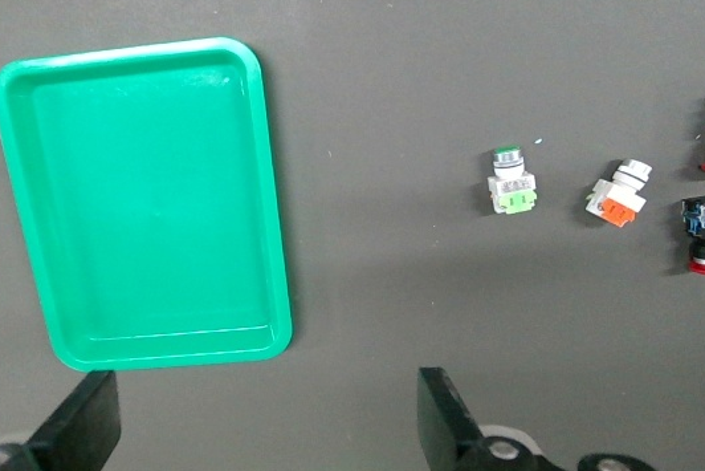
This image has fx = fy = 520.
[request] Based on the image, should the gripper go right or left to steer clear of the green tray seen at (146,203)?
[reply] Right.
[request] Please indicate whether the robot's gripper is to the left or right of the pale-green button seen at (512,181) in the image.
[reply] Left.
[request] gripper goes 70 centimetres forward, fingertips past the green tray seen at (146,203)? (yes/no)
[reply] Yes.
